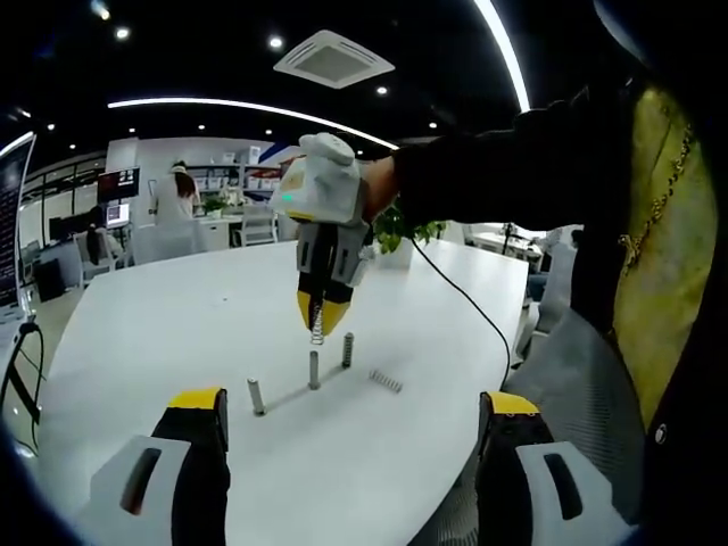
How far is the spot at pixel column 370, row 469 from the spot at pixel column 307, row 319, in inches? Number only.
7.2
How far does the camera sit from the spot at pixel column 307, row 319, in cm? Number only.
26.9
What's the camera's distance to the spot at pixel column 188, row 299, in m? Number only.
0.507
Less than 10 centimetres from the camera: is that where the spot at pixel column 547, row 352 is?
nope
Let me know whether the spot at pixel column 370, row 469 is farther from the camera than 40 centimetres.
nope
